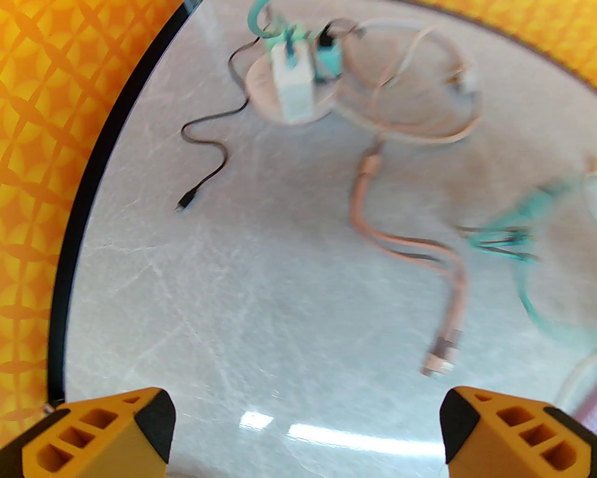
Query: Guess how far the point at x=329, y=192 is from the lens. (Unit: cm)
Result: around 29.5 centimetres
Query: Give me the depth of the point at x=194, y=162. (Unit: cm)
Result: around 31.3 centimetres
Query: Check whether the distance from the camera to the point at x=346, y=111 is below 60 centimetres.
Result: yes
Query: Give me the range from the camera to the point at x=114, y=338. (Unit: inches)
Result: around 11.4 inches
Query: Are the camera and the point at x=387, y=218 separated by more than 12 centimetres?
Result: yes
